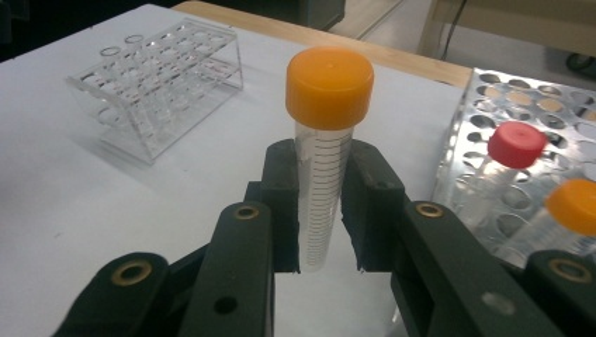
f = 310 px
(1) depth from camera for the point at <224, 111>
Solution: I'd say 35.9 cm.
(2) distance camera the point at <546, 115>
Solution: The camera is 23.9 cm from the point at <546, 115>.
(3) closest to cam between the point at <257, 97> and the point at <536, 207>?
Solution: Looks like the point at <536, 207>.
(4) From this vantage point, how far off is the point at <309, 120>?
Solution: Its depth is about 6.6 cm.
(5) delta depth the point at <26, 69> vs the point at <339, 261>?
Solution: Around 18.8 cm, I think.
